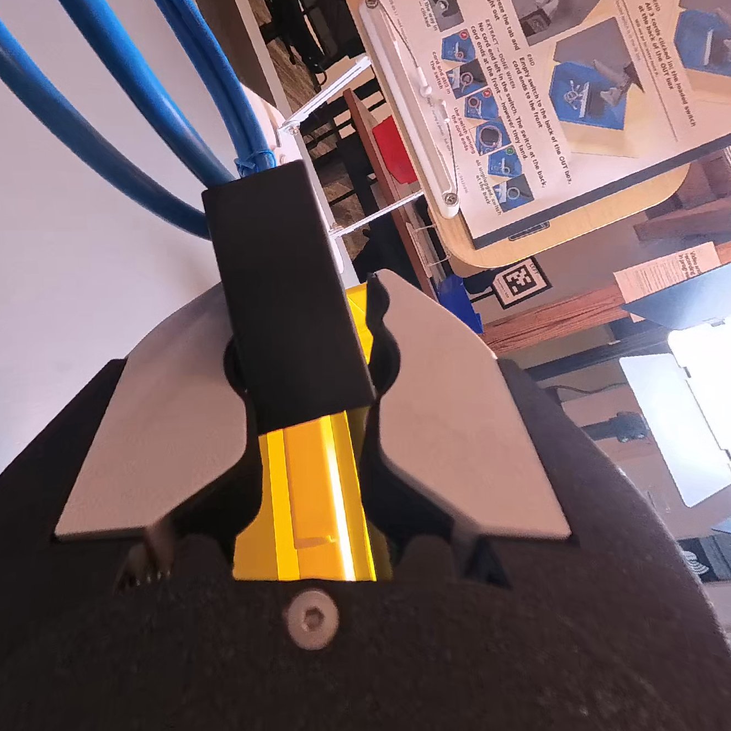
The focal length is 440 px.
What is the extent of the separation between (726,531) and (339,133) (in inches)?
113.37

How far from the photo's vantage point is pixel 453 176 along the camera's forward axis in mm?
404

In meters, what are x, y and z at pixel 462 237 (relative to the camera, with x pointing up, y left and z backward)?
(0.125, -0.089, -0.423)

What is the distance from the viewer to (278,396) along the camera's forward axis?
0.282 feet

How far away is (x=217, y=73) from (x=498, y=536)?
111 mm

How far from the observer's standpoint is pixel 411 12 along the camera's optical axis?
1.234ft

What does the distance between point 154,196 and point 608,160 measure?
0.451 meters

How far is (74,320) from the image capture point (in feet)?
0.587

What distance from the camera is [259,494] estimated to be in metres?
0.079

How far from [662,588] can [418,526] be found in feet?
0.100

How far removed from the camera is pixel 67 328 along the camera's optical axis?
175 mm

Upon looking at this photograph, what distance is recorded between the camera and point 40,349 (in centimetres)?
16.2

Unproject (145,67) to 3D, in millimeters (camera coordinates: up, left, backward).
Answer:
(57, 42, -73)

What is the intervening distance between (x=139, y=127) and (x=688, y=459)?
0.671 m

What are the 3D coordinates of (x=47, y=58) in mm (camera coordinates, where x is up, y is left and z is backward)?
(164, 170, -199)

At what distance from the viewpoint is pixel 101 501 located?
65 millimetres

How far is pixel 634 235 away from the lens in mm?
4332

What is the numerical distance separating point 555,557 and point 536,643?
0.048 feet
